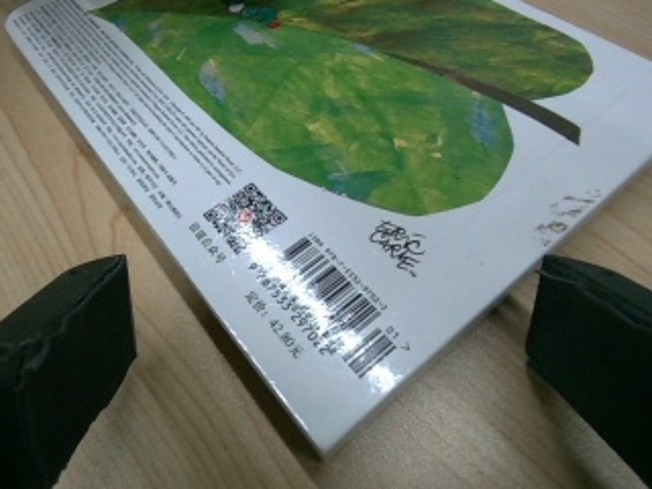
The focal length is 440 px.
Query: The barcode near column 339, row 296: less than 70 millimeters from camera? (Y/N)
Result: N.
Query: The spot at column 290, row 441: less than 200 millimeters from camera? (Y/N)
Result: Y.
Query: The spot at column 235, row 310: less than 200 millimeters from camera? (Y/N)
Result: Y.
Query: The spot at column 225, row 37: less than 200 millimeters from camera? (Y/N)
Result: Y.
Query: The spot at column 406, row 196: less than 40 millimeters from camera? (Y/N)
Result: N.
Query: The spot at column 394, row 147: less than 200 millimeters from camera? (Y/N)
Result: Y.
